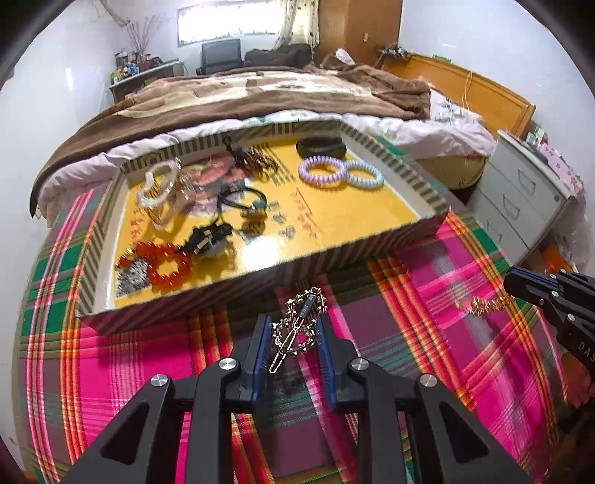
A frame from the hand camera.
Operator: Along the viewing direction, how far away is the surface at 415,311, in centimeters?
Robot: 15.4 centimeters, roughly.
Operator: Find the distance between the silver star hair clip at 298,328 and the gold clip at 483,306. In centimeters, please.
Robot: About 17.4 centimeters, straight-line.
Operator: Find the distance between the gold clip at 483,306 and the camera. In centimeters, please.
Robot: Close to 15.5 centimeters.
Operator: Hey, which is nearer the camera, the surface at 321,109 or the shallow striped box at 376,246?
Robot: The shallow striped box at 376,246 is in front.
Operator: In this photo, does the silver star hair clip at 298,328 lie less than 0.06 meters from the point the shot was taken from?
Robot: No.
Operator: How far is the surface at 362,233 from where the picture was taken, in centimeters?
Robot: It's 19.7 centimeters away.
